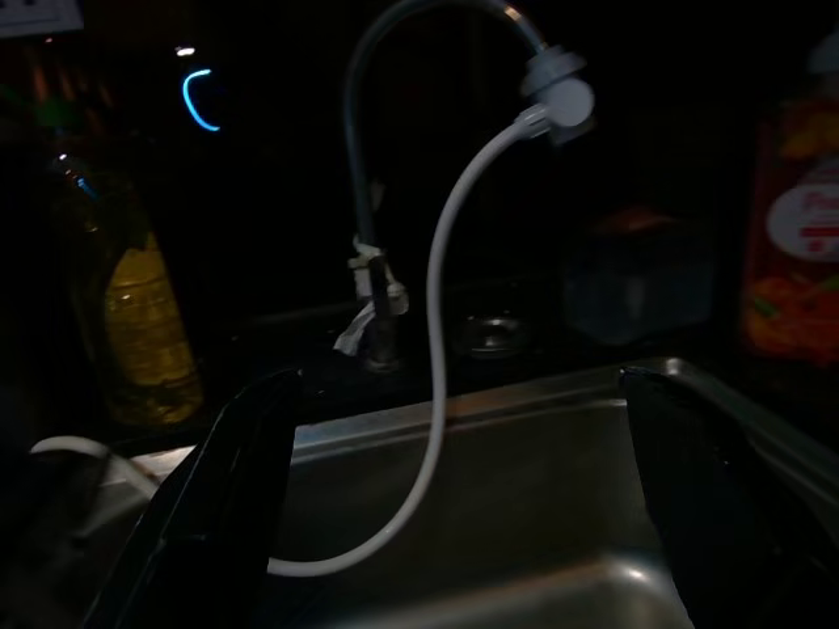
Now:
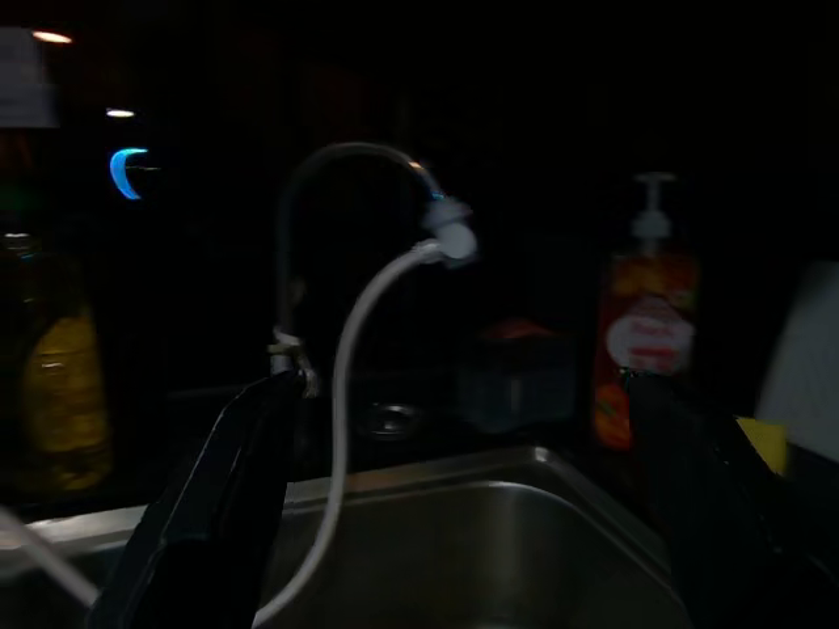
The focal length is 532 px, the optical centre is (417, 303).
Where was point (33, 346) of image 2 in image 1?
[108, 279]
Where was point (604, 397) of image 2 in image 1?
[764, 294]
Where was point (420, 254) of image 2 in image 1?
[522, 127]
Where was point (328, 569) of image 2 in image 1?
[436, 497]
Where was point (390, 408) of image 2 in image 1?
[488, 322]
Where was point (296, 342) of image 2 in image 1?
[379, 253]
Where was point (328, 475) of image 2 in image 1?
[427, 399]
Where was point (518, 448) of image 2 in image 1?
[647, 361]
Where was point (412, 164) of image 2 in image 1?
[507, 11]
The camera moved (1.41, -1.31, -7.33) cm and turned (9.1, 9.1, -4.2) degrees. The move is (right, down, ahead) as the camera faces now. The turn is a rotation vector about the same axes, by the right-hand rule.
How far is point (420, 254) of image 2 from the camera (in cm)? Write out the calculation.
Match in image 1: (522, 127)
Lens distortion: small
With the camera's turn undone = (522, 127) rotated by (-9.1, -9.1, 4.2) degrees = (443, 224)
Shift in y = 224 - 254 = -30 px
Pixels from centre = 224 - 303 = -79 px
Depth = (focal length * move down - pixels from centre * move ahead) / shift = (532 * (-1.31) - (-79) * (-7.33)) / (-30) = (-696.92 - 579.07) / (-30) = -1275.99 / (-30) = 42.5 cm
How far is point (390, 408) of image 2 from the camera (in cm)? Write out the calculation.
Match in image 1: (488, 322)
Lens distortion: small
With the camera's turn undone = (488, 322) rotated by (-9.1, -9.1, 4.2) degrees = (399, 410)
Shift in x = 399 - 390 = 9 px, too small to triangulate
Depth: about 58.4 cm
